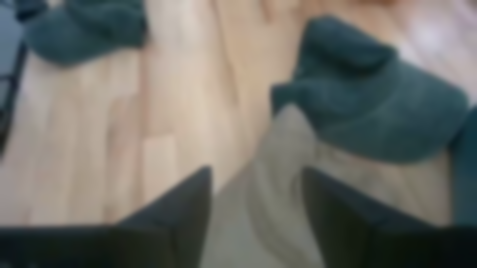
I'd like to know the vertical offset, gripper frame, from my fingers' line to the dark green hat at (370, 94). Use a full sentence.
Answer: In the gripper frame, the vertical correction needed to align with the dark green hat at (370, 94) is 8 mm up.
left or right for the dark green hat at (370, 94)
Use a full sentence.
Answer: The side of the gripper that the dark green hat at (370, 94) is on is the right.
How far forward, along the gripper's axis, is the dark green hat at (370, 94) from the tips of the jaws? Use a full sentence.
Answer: To be level with the dark green hat at (370, 94), the gripper must still advance 157 mm.
